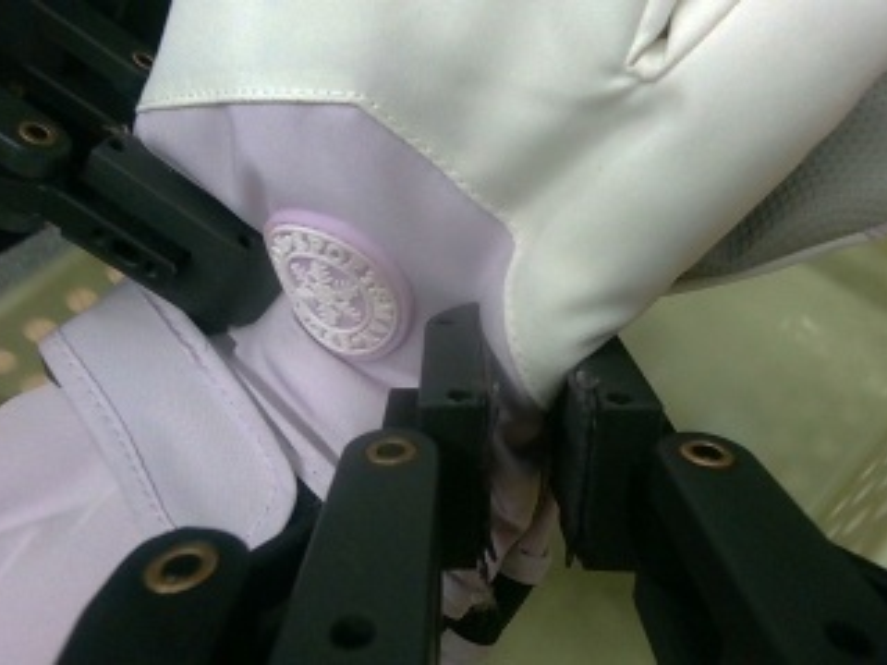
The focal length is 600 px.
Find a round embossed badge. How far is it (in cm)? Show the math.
Pixel: (336, 292)
Endpoints: (271, 218), (395, 342)
Apparent size = sqrt((395 - 271)^2 + (342 - 218)^2) = 175 px
Physical size ≈ 2.7 cm
Distance from the camera = focal length * physical size / apparent size = 600 * 2.7 / 175 = 9.3 cm
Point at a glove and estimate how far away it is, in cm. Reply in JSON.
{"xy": [533, 126], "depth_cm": 7.7}
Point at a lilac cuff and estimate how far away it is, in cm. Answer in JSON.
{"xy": [76, 469], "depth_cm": 10.4}
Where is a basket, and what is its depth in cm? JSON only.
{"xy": [838, 403], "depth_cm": 20.0}
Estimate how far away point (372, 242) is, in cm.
9.1
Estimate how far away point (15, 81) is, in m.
0.13
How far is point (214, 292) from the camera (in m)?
0.10
